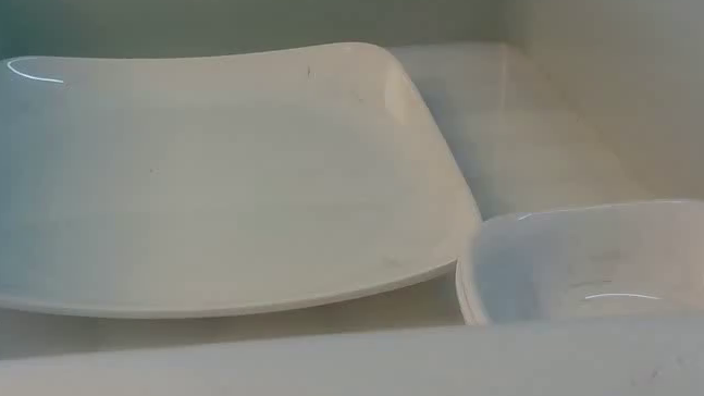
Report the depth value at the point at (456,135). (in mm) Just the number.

533

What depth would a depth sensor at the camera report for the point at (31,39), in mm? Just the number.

588

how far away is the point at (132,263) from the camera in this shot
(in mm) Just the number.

402

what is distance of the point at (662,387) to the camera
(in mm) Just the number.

146

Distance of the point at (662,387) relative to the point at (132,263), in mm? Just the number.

290

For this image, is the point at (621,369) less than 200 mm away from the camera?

yes

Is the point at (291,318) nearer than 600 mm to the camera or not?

yes

